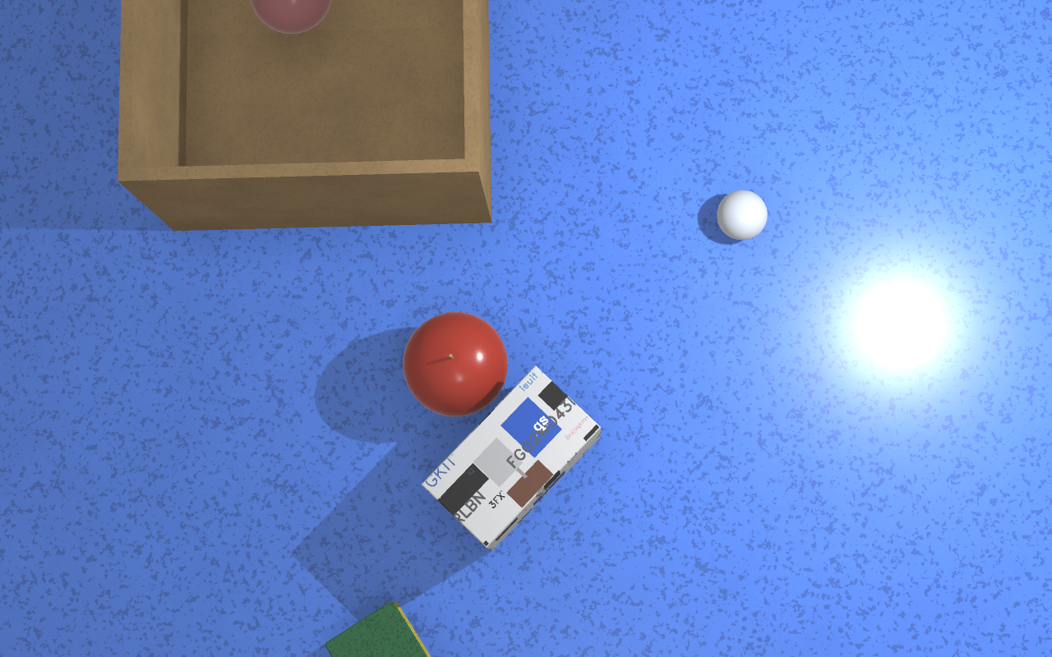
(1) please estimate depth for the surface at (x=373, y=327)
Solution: 4.6ft.
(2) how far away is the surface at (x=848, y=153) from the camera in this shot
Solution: 4.6ft.
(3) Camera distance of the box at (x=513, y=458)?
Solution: 4.2ft.
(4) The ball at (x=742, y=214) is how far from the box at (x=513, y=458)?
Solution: 0.9ft.
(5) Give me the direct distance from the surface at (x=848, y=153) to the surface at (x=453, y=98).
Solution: 1.1ft.
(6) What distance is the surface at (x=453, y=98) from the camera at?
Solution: 4.6ft.
